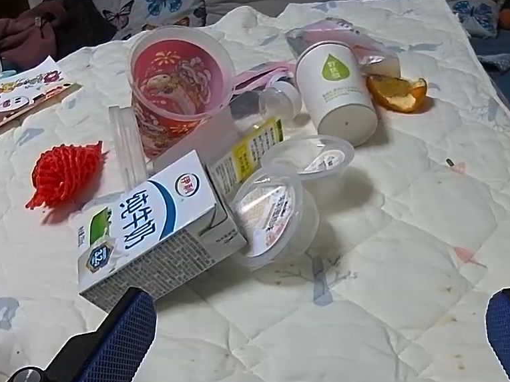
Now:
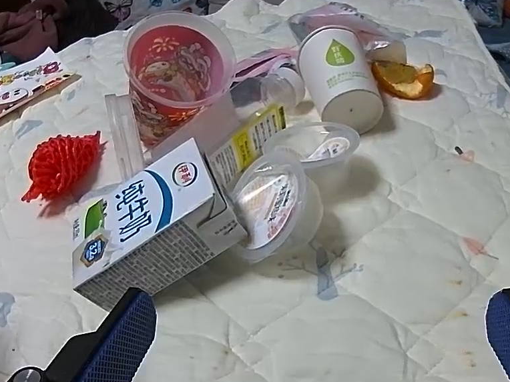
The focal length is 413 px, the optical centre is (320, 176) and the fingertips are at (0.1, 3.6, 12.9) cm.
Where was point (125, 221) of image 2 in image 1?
[130, 229]
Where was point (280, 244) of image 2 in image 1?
[278, 252]
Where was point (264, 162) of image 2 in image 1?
[262, 174]
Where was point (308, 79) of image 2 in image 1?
[305, 92]
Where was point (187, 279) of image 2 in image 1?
[188, 285]
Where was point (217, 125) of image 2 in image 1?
[217, 137]
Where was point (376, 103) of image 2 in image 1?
[370, 116]
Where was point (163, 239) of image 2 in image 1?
[166, 246]
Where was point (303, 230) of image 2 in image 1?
[300, 239]
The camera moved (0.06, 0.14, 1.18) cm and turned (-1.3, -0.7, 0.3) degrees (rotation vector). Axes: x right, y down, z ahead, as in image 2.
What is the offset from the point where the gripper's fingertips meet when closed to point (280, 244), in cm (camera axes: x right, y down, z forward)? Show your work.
Match in image 1: (278, 252)
Lens distortion: small
Without the rotation = (278, 252) rotated by (1.3, 0.7, -0.3) degrees = (284, 242)
Parallax in x = 284 - 280 = 4 px, too small to triangulate
Depth ≈ 22.3 cm
Right of the camera = (x - centre x) * depth / focal length = (280 - 320) * 22.3 / 413 = -2.2 cm
Down from the camera = (y - centre y) * depth / focal length = (244 - 176) * 22.3 / 413 = 3.7 cm
Offset = (right, down, depth) - fingertips = (-2.2, 3.7, 22.3) - (0.1, 3.6, 12.9) = (-2.3, 0.1, 9.4) cm
Between the fingers? no
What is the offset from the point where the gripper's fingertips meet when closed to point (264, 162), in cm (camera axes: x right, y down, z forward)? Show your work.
Match in image 1: (262, 174)
Lens distortion: small
Without the rotation = (262, 174) rotated by (1.3, 0.7, -0.3) degrees = (267, 165)
Parallax in x = 267 - 264 = 3 px, too small to triangulate
Depth ≈ 26.9 cm
Right of the camera = (x - centre x) * depth / focal length = (264 - 320) * 26.9 / 413 = -3.6 cm
Down from the camera = (y - centre y) * depth / focal length = (162 - 176) * 26.9 / 413 = -0.9 cm
Offset = (right, down, depth) - fingertips = (-3.6, -0.9, 26.9) - (0.1, 3.6, 12.9) = (-3.7, -4.5, 14.0) cm
Between the fingers? no
